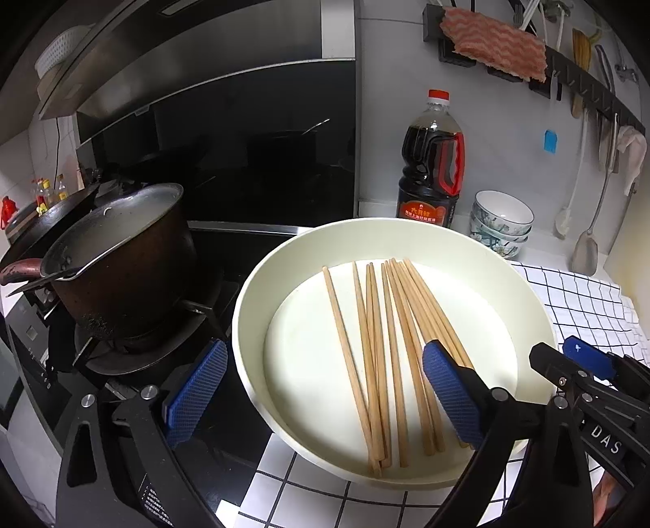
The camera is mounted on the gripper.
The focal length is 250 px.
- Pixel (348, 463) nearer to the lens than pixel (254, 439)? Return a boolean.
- True
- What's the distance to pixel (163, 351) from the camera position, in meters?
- 0.19 metres
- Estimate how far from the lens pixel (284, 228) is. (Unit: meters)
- 0.44 metres
